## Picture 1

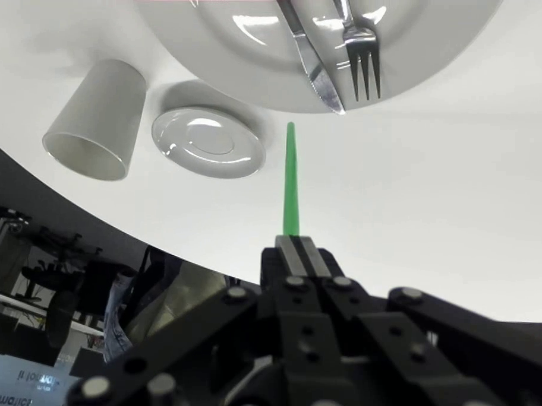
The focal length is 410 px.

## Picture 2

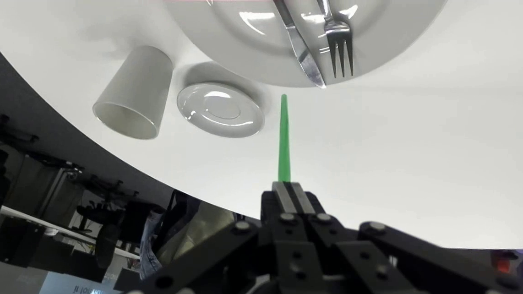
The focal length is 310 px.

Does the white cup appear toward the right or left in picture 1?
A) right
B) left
B
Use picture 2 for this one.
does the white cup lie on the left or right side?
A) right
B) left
B
